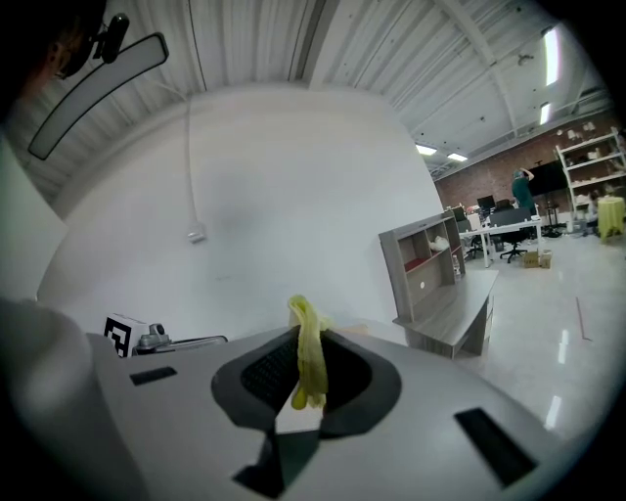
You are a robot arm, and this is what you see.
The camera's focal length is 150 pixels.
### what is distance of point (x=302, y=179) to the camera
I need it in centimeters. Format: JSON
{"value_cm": 80.8}

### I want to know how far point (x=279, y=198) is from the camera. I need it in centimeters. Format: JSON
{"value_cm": 76.7}

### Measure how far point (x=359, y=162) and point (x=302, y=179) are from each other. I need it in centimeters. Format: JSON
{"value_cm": 45.5}

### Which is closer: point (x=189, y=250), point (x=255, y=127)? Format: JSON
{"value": "point (x=189, y=250)"}

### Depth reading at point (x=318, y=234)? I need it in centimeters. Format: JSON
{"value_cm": 80.8}

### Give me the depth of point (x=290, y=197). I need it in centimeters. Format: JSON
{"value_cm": 78.4}

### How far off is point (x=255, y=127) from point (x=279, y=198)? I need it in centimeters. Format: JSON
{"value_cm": 55.2}

